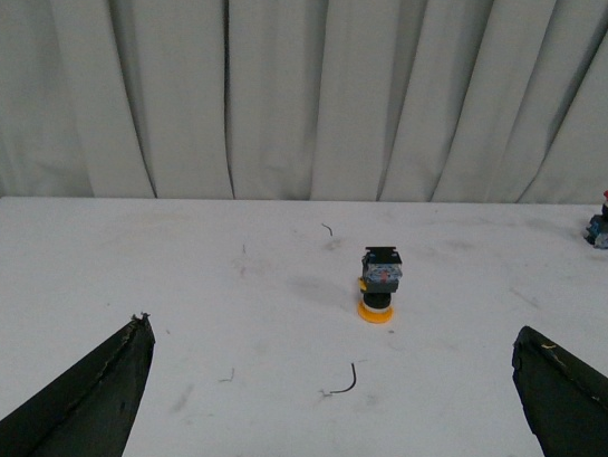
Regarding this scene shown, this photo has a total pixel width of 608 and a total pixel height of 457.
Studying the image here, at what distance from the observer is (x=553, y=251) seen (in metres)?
0.60

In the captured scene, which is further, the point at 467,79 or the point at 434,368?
the point at 467,79

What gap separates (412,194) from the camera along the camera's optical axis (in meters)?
0.69

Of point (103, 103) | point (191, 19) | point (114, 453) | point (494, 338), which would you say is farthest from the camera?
point (103, 103)

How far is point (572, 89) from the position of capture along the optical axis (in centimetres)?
60.7

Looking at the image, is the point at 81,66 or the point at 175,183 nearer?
the point at 81,66

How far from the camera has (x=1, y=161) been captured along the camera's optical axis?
0.64 meters

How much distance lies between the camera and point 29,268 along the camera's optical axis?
1.731ft

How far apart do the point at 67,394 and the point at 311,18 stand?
0.55 m

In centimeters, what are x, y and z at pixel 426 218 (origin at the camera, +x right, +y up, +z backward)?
(18.1, 1.5, -66.7)

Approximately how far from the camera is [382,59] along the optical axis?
1.829 ft

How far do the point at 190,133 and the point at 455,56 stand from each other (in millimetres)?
363

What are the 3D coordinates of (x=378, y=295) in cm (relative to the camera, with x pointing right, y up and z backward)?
(7.6, -6.9, -46.1)

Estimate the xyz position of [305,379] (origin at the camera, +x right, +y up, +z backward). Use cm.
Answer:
(0.1, -13.7, -40.5)

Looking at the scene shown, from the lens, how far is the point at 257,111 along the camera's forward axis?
23.66 inches

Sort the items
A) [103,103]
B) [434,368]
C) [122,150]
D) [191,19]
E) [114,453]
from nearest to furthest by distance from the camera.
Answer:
1. [114,453]
2. [434,368]
3. [191,19]
4. [103,103]
5. [122,150]

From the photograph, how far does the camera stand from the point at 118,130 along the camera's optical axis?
0.60 meters

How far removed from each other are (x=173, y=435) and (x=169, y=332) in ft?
0.39

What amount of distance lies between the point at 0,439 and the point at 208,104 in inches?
22.44

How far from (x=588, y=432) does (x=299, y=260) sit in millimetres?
486

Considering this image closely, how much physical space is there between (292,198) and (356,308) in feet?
0.83

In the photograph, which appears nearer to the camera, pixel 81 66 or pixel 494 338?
pixel 494 338

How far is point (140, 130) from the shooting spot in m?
0.62
